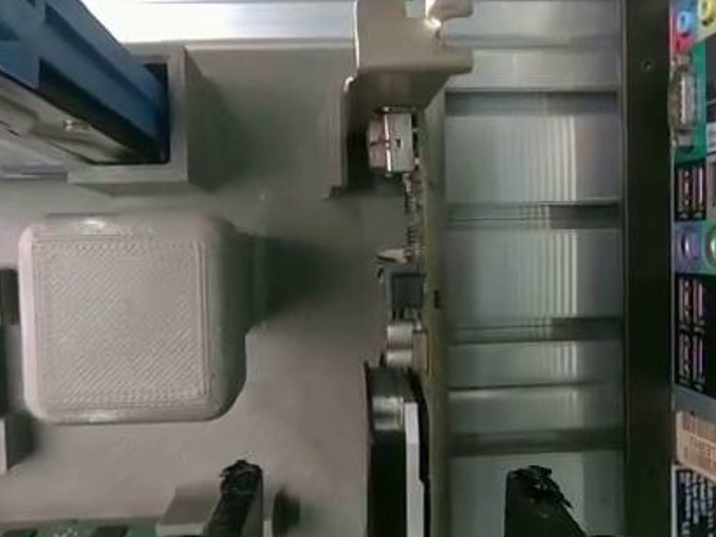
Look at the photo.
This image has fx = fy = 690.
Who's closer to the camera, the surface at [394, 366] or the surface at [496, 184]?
surface at [394, 366]
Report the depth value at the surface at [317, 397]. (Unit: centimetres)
23.4
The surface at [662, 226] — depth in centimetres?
22.6
